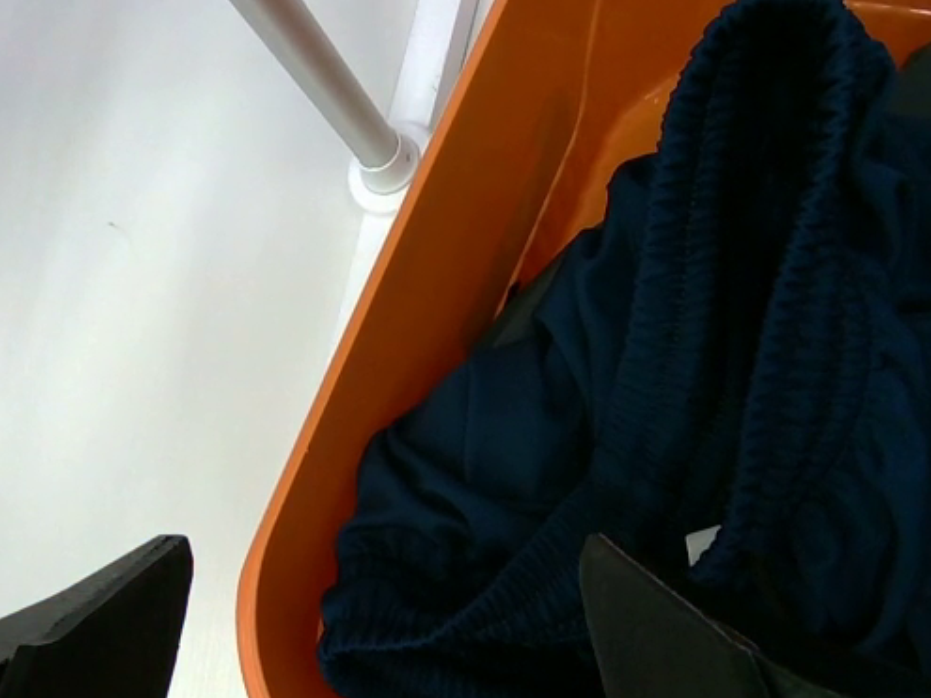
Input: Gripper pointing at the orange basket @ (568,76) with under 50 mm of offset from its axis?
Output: no
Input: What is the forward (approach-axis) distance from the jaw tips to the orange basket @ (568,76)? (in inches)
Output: 9.8 in
